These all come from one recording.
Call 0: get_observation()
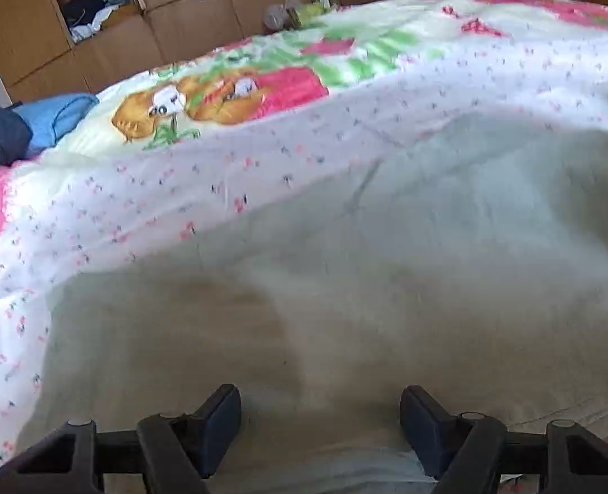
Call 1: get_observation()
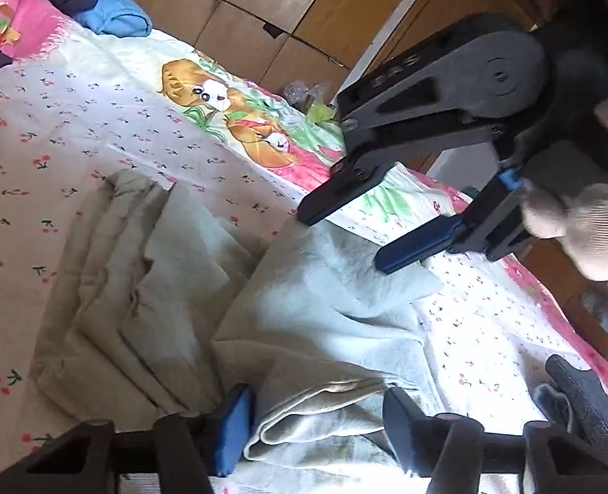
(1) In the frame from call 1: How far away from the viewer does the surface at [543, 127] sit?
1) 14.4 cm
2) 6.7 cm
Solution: 1
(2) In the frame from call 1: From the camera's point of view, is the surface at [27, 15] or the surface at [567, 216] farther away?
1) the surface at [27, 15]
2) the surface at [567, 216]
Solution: 1
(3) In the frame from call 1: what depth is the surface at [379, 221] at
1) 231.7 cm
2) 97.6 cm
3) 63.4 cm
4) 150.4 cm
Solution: 3
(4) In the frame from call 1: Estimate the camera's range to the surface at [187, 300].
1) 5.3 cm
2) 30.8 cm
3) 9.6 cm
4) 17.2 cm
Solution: 4
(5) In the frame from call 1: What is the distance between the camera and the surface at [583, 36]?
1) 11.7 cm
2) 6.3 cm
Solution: 1
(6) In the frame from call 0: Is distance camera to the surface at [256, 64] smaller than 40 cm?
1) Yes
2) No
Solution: 2
